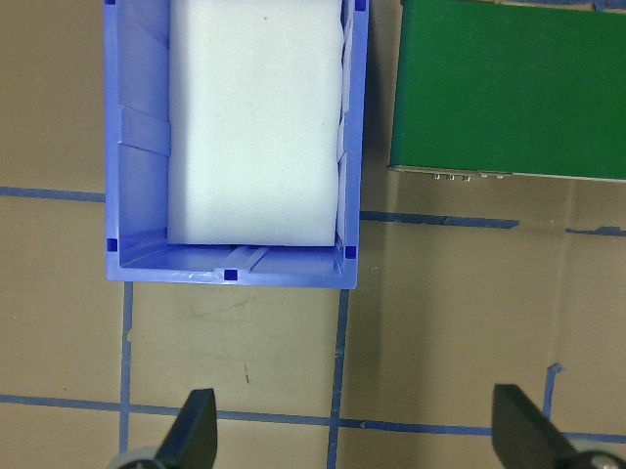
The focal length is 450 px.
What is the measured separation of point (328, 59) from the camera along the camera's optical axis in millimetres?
443

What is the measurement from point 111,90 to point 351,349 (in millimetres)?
347

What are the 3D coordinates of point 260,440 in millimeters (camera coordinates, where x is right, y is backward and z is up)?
(-64, -517, -235)

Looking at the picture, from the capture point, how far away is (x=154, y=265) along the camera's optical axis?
376mm

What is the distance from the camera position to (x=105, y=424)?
1.702 ft

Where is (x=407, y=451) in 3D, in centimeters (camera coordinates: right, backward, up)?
(10.3, -51.4, -24.7)

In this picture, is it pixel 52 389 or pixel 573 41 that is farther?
pixel 52 389

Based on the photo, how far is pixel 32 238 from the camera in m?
0.499

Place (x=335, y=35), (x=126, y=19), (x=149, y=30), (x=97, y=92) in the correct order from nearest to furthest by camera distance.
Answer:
(x=126, y=19) < (x=149, y=30) < (x=335, y=35) < (x=97, y=92)

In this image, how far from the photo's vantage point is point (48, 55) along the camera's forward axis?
47.9 centimetres

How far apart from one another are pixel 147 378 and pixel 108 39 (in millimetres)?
356

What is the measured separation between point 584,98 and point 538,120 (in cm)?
4.6

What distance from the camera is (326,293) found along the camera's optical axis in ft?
1.635

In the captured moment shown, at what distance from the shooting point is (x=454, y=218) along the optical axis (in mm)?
488

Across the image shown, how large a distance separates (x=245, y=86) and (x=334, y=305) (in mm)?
248

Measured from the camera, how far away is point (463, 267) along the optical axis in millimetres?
493

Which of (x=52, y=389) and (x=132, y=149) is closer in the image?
(x=132, y=149)

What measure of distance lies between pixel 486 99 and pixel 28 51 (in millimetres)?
471

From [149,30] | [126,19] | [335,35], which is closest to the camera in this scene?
[126,19]

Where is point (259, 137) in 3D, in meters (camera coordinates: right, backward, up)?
(-0.057, -0.451, 0.097)

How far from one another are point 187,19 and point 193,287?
276 millimetres

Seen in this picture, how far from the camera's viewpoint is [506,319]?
49.8 centimetres

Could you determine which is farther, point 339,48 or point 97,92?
point 97,92
